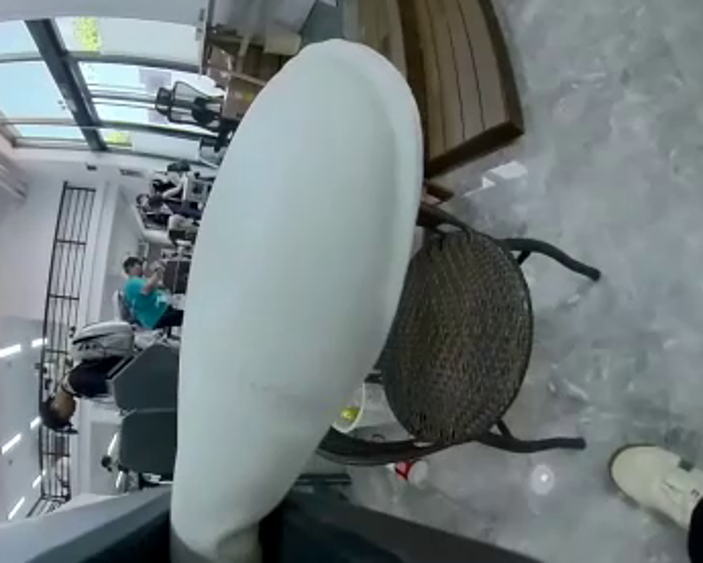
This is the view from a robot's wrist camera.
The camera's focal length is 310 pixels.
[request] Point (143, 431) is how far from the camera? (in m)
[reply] The camera is 1.198 meters from point (143, 431).
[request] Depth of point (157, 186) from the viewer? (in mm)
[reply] That's 5099 millimeters.
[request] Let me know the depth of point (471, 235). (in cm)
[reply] Point (471, 235) sits about 60.8 centimeters away.
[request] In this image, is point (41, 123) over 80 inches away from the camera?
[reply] yes
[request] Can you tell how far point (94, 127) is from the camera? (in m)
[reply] About 4.146 meters from the camera.
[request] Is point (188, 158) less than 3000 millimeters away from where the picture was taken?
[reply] no
